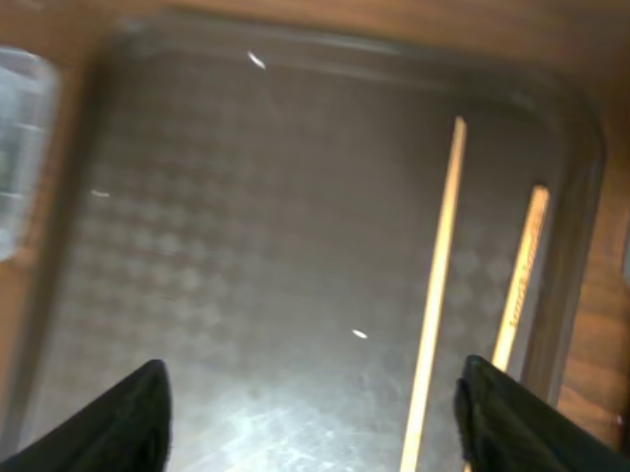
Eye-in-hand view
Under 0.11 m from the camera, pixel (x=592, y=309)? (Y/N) N
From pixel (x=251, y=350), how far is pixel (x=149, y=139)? 0.142 m
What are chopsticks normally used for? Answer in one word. Eating
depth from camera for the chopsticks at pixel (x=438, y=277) 0.246 m
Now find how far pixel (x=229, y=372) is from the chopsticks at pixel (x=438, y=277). 0.129 m
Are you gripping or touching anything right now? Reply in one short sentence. My gripper is open and doesn't appear to be holding anything.
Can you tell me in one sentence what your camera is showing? A dark, shiny tray on a brown wooden surface holds two thin wooden sticks and a few small white grains, with the dark tips of my gripper at the bottom of the view.
